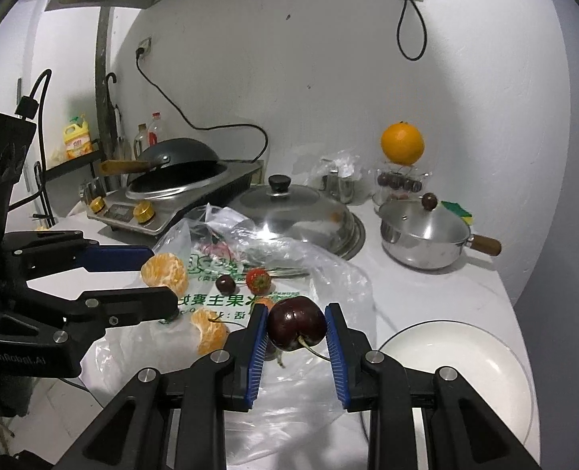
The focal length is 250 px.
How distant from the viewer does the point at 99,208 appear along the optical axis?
45.0 cm

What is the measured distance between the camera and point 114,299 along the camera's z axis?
0.306 feet

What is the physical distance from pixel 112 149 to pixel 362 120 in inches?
44.19

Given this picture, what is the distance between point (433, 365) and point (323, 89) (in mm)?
650

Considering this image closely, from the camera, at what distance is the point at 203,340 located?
23.3cm

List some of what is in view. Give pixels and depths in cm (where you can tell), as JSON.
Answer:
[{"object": "strawberry", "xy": [258, 280], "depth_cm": 30.8}, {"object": "white plate", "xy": [459, 344], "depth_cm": 20.1}, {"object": "dark cherry", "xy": [297, 323], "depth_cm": 10.6}, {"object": "orange", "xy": [402, 143], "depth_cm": 42.7}, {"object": "domed lid", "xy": [295, 218], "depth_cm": 40.1}, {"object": "steel pot", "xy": [423, 236]}]

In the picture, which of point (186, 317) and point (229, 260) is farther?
point (229, 260)

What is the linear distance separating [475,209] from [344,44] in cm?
56.8

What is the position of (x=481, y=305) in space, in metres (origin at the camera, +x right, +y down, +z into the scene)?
(0.281, 0.100, 0.269)

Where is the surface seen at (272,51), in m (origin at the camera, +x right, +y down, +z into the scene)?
(-0.052, -0.533, 0.570)

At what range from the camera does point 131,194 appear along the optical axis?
47.5cm

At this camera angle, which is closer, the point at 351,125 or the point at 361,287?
the point at 361,287

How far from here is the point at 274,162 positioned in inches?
28.78

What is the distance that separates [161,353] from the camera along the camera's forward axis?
22.8cm

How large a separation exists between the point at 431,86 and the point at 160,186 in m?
0.686

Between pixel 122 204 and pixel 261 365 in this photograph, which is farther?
pixel 122 204

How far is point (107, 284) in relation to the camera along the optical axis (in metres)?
0.335

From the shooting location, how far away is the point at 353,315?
22.4 centimetres
